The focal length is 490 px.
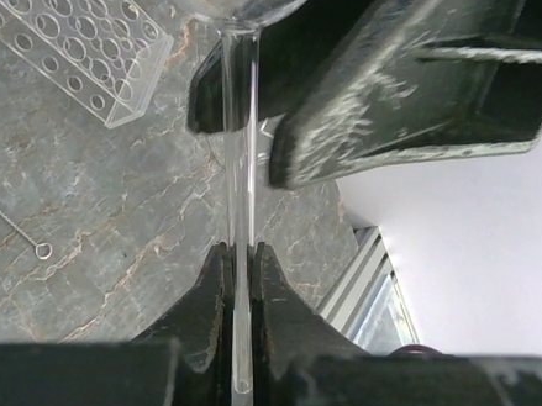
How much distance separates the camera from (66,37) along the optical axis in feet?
0.912

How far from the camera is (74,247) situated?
291 mm

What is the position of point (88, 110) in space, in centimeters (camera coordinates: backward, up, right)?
(-31.7, 6.2, -12.2)

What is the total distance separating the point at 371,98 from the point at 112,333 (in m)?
0.266

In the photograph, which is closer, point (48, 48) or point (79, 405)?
point (79, 405)

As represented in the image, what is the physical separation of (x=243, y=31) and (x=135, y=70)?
0.239 m

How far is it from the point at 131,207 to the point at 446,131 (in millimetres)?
257

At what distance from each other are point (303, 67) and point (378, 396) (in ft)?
0.298

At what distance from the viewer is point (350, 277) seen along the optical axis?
584 mm

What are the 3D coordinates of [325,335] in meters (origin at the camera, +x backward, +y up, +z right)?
(-0.083, -0.022, 0.009)

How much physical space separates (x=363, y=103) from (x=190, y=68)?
35.0 centimetres

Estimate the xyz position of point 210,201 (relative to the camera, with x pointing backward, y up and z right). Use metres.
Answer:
(-0.402, 0.001, -0.051)

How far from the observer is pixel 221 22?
0.322ft

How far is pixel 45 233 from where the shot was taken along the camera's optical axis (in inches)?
10.92

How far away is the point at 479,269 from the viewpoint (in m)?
0.637

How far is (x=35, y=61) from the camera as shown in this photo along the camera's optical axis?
28.8cm

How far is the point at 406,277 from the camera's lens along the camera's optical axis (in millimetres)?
696

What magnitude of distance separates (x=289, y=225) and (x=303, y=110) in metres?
0.418

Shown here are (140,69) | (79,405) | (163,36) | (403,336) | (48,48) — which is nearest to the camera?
(79,405)

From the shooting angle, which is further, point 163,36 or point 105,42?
point 163,36

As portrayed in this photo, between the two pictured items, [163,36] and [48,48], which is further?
[163,36]

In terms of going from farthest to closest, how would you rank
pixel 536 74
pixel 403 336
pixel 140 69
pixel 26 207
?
1. pixel 403 336
2. pixel 140 69
3. pixel 26 207
4. pixel 536 74

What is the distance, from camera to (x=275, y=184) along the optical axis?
0.087m
